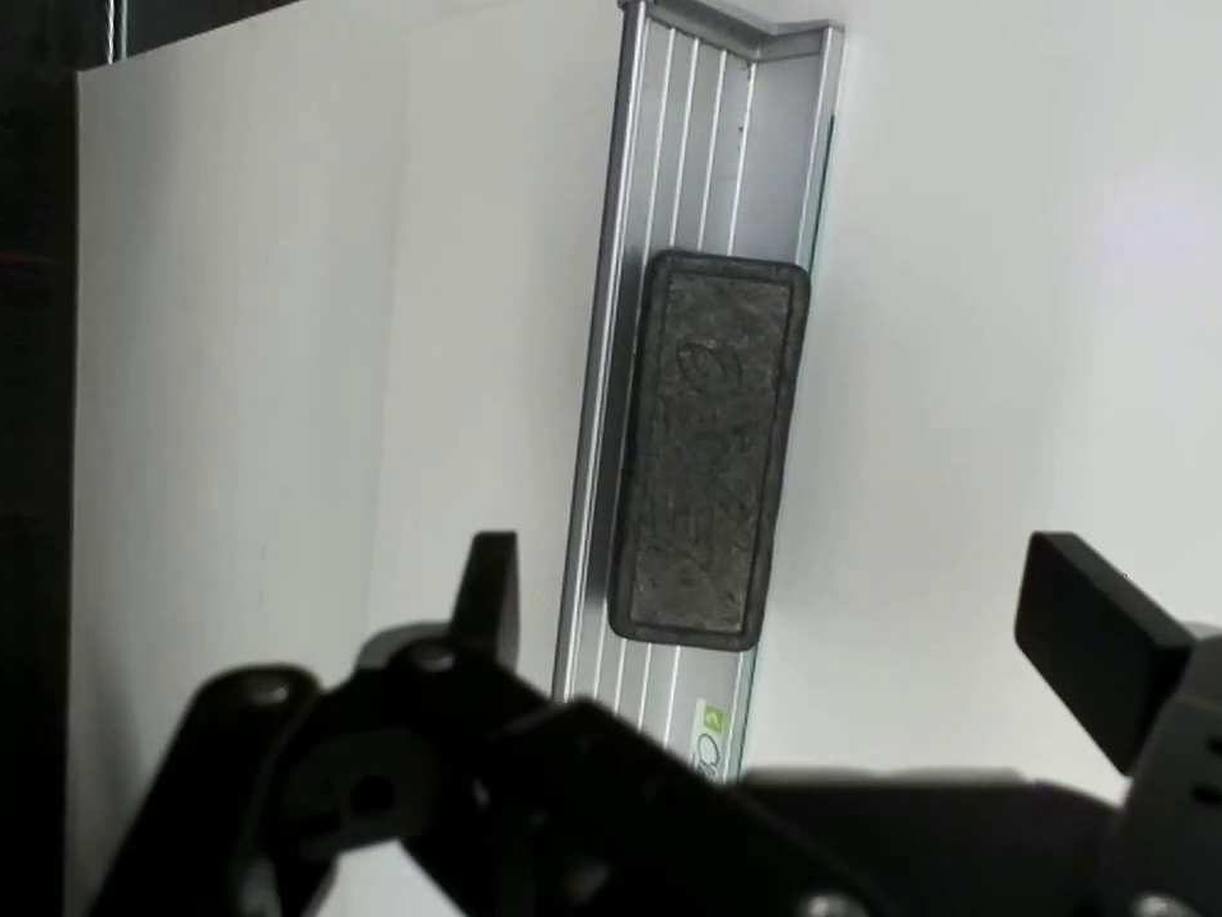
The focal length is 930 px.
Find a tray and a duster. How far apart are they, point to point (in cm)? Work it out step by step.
Tray: pixel (712, 180), depth ≈ 33.5 cm
Duster: pixel (712, 451), depth ≈ 31.5 cm
Offset across the image ≈ 9.8 cm
Depth offset = 33.5 - 31.5 = 2.0 cm
Distance = √(offset across the image² + depth offset²) = √(9.8² + 2.0²) = 10.0 cm
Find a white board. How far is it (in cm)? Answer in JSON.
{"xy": [954, 383], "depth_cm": 31.4}
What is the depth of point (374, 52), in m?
0.526
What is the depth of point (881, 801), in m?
0.093
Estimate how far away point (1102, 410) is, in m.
0.281
